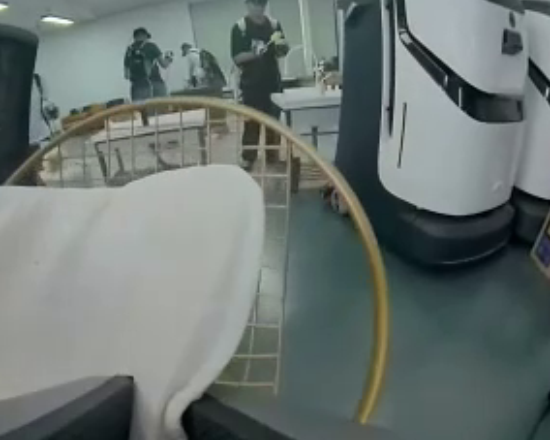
- depth at the spot at <368, 61>: 1.20 metres
- distance the spot at <392, 289> to the spot at <349, 268>: 0.18 metres
- depth of the spot at <349, 268>: 1.22 metres
- sensor-to-spot at <301, 125> distance: 1.98 metres
- range the spot at <301, 125> to the spot at <368, 61>: 0.81 metres
